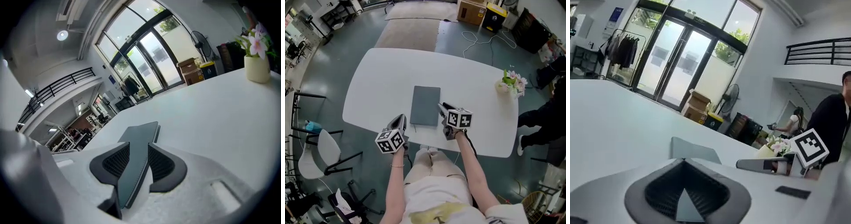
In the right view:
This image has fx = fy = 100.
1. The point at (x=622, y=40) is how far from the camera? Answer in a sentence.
The distance from the camera to the point at (x=622, y=40) is 1.47 m.
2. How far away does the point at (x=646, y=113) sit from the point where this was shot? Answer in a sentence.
From the lens, the point at (x=646, y=113) is about 0.34 m away.
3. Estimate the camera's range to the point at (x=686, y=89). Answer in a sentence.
The camera is separated from the point at (x=686, y=89) by 2.76 m.
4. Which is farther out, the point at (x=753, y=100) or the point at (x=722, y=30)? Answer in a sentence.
Depth comparison of the point at (x=753, y=100) and the point at (x=722, y=30): the farther is the point at (x=753, y=100).
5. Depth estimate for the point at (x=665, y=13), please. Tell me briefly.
The point at (x=665, y=13) sits 1.91 m from the camera.
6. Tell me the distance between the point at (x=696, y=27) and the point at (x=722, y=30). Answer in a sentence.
The Euclidean distance from the point at (x=696, y=27) to the point at (x=722, y=30) measures 0.70 m.
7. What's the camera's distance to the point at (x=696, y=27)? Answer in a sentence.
The range from the camera to the point at (x=696, y=27) is 2.27 m.
